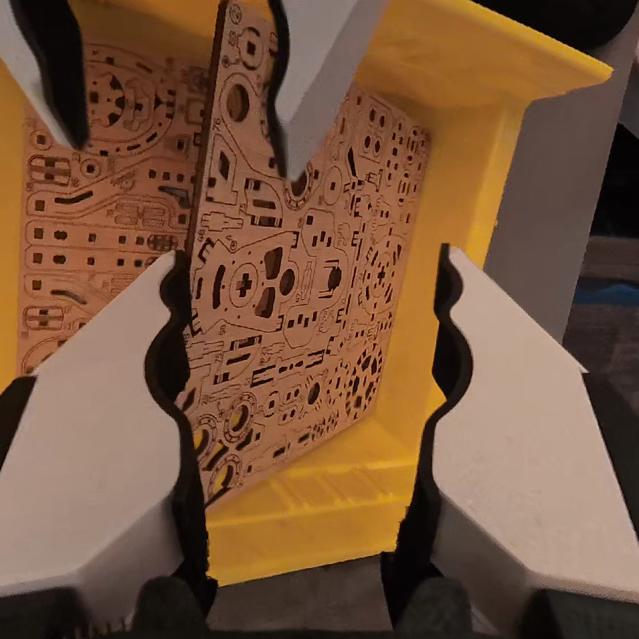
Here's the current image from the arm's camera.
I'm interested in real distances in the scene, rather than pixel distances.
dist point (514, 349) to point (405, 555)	17 centimetres
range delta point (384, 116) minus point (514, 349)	14 centimetres
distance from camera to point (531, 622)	6 centimetres
